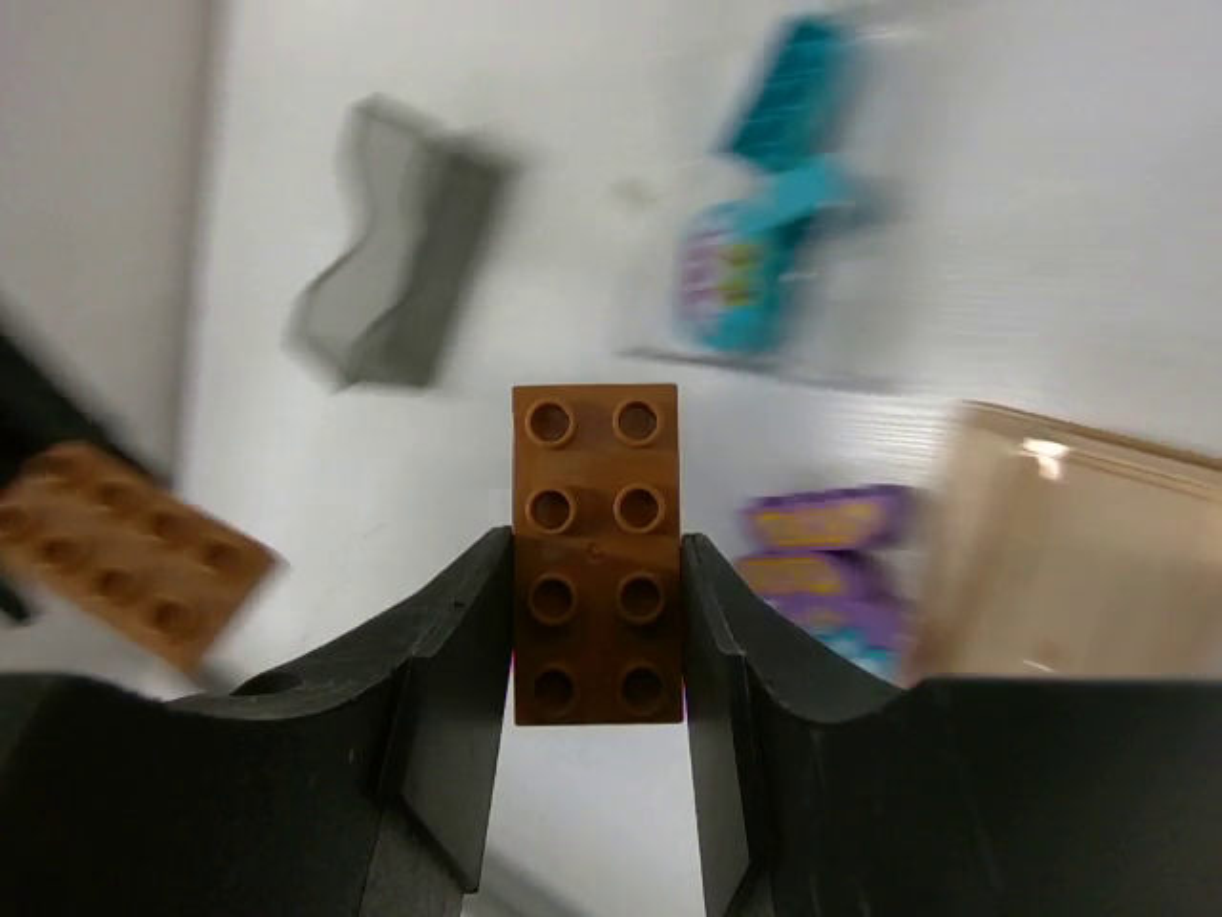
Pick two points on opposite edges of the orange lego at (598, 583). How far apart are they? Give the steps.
Real span ≈ 6.2 cm
Edge pixels: (598, 386), (598, 723)
Span in the image = 723 - 386 = 337 px
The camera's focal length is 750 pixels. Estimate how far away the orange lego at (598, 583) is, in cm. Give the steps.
Depth = focal length × real span / span in the image = 750 × 6.2 / 337 = 13.8 cm
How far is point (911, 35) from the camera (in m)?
0.302
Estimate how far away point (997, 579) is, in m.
0.276
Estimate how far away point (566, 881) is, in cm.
40.3
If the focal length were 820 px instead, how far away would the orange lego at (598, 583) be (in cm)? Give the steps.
Depth = focal length × real span / span in the image = 820 × 6.2 / 337 = 15.1 cm
